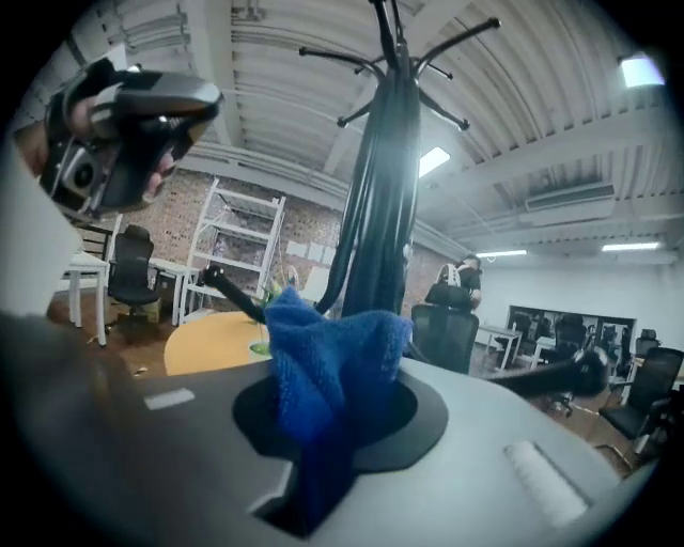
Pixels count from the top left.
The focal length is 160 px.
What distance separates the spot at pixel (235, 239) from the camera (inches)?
Roughly 89.5 inches.
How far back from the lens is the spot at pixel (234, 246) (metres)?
Roughly 2.272 metres.
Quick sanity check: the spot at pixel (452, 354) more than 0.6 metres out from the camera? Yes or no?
Yes.
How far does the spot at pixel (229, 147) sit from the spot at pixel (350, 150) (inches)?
Roughly 71.7 inches.
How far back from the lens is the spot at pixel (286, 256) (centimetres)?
Roughly 259.0 centimetres.
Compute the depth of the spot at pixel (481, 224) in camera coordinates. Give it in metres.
Roughly 2.745 metres.
